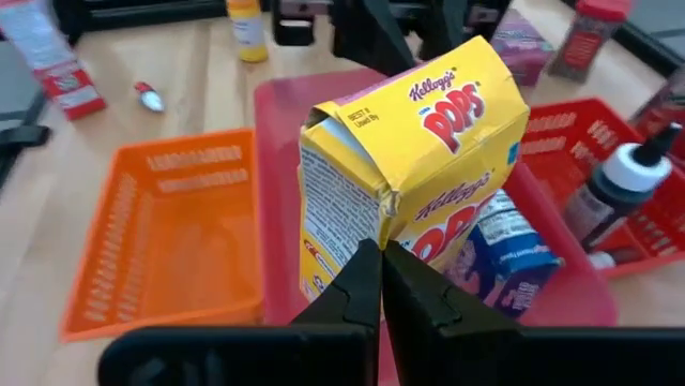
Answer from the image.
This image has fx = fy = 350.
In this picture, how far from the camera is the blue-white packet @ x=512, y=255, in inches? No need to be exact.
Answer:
Around 7 in.
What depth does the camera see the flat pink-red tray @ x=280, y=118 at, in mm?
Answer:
Depth: 331 mm.
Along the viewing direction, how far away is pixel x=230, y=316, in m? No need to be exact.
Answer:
Close to 0.19 m.
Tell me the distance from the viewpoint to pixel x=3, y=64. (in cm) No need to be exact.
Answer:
It's 45 cm away.
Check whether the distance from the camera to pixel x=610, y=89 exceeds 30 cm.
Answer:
yes
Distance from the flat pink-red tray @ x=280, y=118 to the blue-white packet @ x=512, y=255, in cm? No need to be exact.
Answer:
Just about 24 cm.
